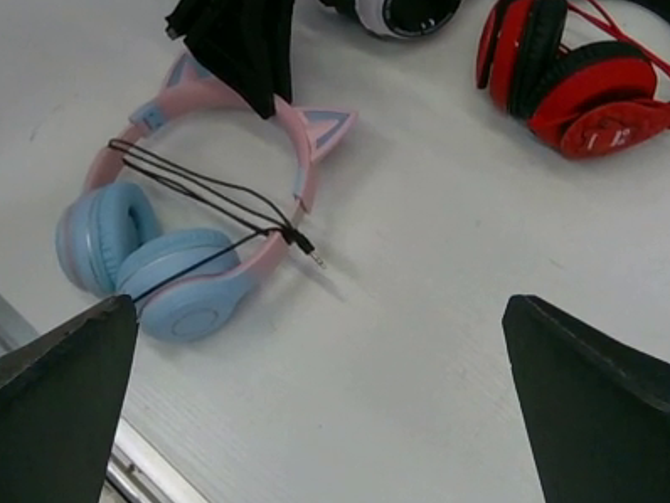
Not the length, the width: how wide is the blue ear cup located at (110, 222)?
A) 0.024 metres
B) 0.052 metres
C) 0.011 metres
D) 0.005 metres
B
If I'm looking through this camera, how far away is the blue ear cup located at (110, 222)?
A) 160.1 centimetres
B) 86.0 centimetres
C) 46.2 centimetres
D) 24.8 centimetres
C
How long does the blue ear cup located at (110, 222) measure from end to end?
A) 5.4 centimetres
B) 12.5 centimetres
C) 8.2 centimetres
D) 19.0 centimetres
C
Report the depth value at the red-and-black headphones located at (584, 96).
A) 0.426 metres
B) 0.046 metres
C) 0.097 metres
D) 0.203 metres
A
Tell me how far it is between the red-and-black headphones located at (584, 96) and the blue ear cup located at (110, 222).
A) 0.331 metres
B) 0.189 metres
A
